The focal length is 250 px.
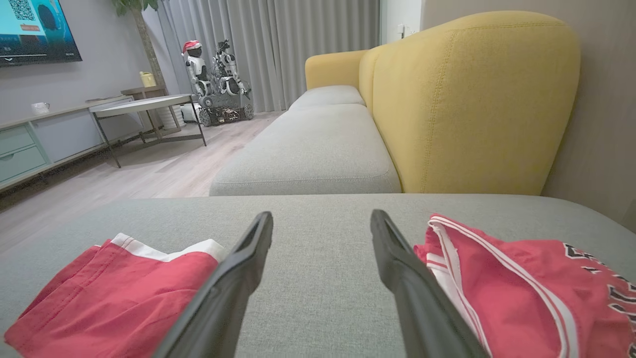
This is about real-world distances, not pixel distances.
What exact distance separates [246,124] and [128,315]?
10.263ft

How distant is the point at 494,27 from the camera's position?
44.0 cm

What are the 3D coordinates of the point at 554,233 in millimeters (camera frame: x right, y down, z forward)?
(337, 49, 337)

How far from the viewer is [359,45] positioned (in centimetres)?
328.9

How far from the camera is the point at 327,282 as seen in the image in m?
0.29

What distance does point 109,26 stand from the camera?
8.313 feet

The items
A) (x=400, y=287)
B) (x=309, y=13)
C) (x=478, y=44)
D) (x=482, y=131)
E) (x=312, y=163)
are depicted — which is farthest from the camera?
(x=309, y=13)

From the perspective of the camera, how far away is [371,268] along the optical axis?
0.978ft

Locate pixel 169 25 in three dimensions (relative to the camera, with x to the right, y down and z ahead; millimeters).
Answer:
(-2070, -2418, 3314)

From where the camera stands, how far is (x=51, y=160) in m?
1.78

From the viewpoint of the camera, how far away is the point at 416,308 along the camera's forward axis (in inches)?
2.62

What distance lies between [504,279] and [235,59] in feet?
13.39

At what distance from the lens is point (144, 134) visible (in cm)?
268.9

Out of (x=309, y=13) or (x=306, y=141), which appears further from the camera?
(x=309, y=13)

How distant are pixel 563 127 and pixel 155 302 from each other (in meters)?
0.75

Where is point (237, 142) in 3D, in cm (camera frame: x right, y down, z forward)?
(-78.0, -54.7, 237.0)

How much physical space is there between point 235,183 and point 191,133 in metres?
2.70

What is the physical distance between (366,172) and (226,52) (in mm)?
3387

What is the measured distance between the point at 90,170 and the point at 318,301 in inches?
105.09

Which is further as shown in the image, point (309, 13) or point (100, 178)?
point (309, 13)

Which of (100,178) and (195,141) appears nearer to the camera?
(100,178)

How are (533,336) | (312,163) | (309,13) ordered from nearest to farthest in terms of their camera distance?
(533,336) → (312,163) → (309,13)

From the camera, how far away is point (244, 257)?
0.08 m
